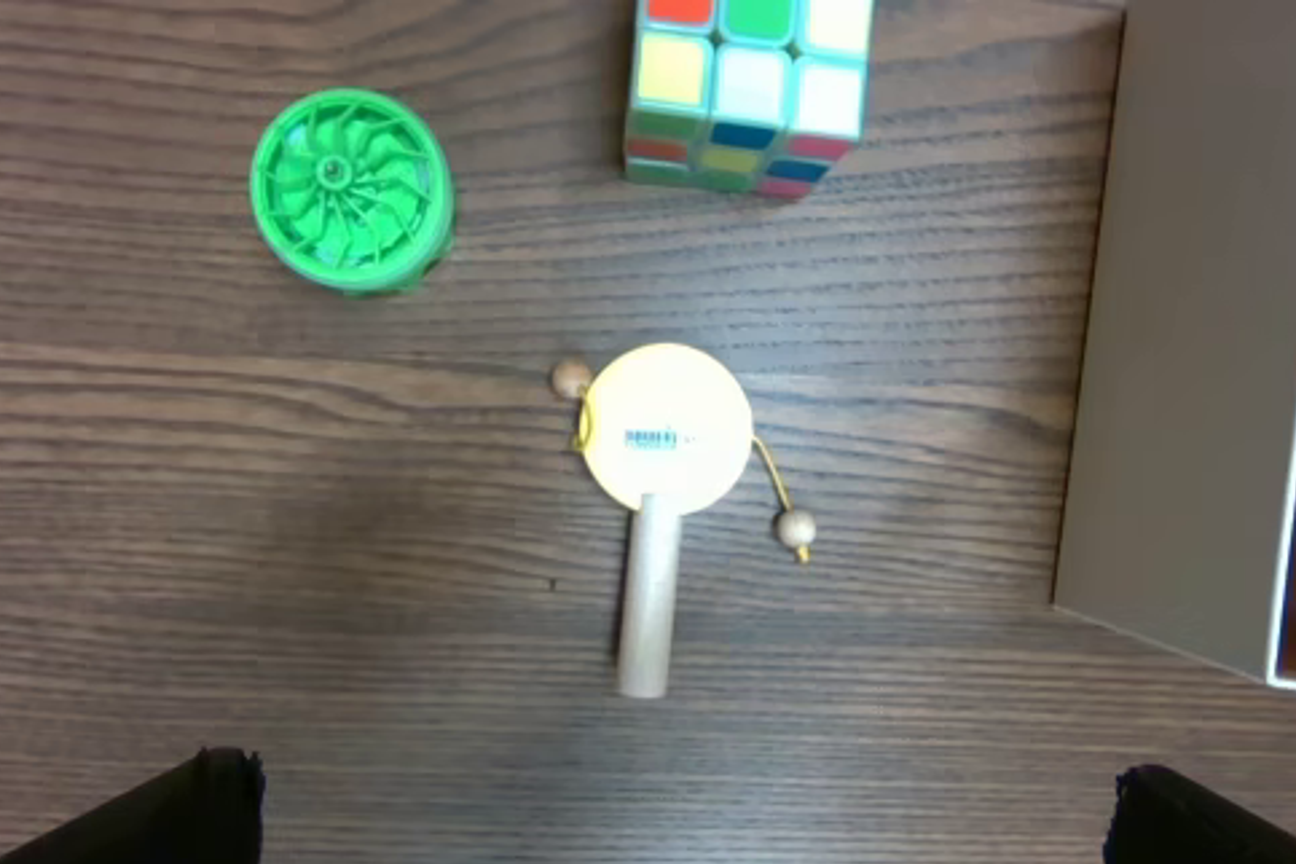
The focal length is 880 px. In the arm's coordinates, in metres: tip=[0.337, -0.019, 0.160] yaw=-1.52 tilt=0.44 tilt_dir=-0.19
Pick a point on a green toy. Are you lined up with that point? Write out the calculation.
Green toy: at (350, 165)
Going straight down, the gripper lands at: (625, 585)
Gap right in the image ≈ -0.073 m
Gap up in the image ≈ 0.112 m
Image right, in the arm's axes = (cos(yaw), sin(yaw)) = (cos(-1.52), sin(-1.52)) = (0.051, -0.999)
Image up, in the arm's axes = (-sin(yaw), cos(yaw)) = (0.999, 0.051)
Move = gap right × image right + gap up × image up = -0.073 × (0.051, -0.999) + 0.112 × (0.999, 0.051) = (0.108, 0.079) m
Target = tip + move = (0.337, -0.019) + (0.108, 0.079) = (0.445, 0.060) m
Distance to move = √(0.108² + 0.079²) = 0.134 m
Lined up (within 0.02 m)? 0.134 ≥ 0.02, so no
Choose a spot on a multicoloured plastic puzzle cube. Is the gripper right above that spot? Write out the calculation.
Multicoloured plastic puzzle cube: at (749, 65)
Going straight down, the gripper lands at: (625, 585)
Gap right in the image ≈ 0.026 m
Gap up in the image ≈ 0.130 m
Image right, in the arm's axes = (cos(yaw), sin(yaw)) = (cos(-1.52), sin(-1.52)) = (0.051, -0.999)
Image up, in the arm's axes = (-sin(yaw), cos(yaw)) = (0.999, 0.051)
Move = gap right × image right + gap up × image up = 0.026 × (0.051, -0.999) + 0.130 × (0.999, 0.051) = (0.131, -0.019) m
Target = tip + move = (0.337, -0.019) + (0.131, -0.019) = (0.468, -0.038) m
Distance to move = √(0.131² + (-0.019)²) = 0.132 m
Lined up (within 0.02 m)? 0.132 ≥ 0.02, so no
